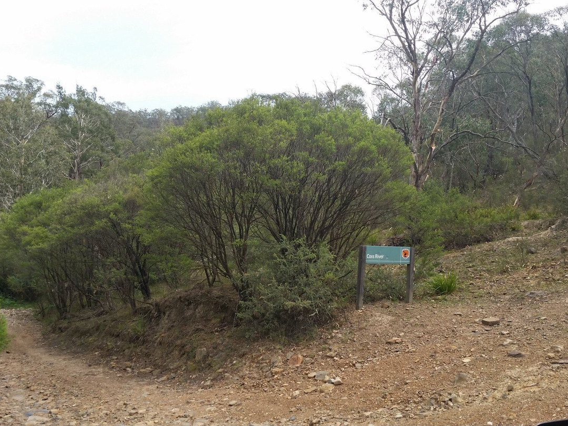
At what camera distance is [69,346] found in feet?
53.4

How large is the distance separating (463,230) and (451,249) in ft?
2.54

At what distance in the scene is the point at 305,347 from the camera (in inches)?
333

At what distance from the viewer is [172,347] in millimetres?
11635

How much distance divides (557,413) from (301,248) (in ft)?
17.9

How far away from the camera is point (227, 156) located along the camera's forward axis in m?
10.0

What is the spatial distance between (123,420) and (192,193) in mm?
4901

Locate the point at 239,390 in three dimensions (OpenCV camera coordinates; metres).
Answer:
(-0.76, 3.03, 7.89)

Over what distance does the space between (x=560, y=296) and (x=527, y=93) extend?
26155mm

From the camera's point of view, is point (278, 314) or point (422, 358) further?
point (278, 314)

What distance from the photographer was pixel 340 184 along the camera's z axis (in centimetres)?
1055

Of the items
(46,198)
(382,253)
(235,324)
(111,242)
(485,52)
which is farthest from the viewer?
(485,52)

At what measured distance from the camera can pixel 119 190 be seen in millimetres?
15074

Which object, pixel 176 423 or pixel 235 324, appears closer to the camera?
pixel 176 423

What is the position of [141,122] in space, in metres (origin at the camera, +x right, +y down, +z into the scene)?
(-17.30, -10.95, 56.10)

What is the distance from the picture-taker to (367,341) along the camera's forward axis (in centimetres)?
800

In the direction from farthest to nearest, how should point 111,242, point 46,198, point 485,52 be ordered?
point 485,52 > point 46,198 > point 111,242

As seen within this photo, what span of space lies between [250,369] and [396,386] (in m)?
3.19

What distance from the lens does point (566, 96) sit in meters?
28.6

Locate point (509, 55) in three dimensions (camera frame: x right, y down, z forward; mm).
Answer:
(13275, -9289, 27242)

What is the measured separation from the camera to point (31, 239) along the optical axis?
16.6 m

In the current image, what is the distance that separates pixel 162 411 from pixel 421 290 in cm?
592

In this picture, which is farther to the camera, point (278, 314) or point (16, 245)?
point (16, 245)
